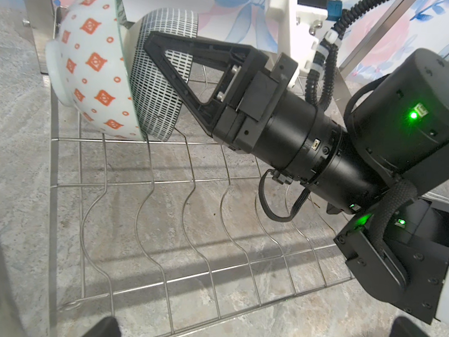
Q1. To put the navy-and-white checked ceramic bowl at column 152, row 95 dead centre, is aiming the camera a bit more to the right the correct fix?
A1. no

Q2. Which side should I shove the navy-and-white checked ceramic bowl at column 152, row 95 from, right or left, so it slides out of the frame across the closer side edge?
A2. right

Q3. Trimming one side off the image so that the part of the orange-and-white patterned bowl at column 90, row 61 is cut out, which side goes, the right or left?
A3. left

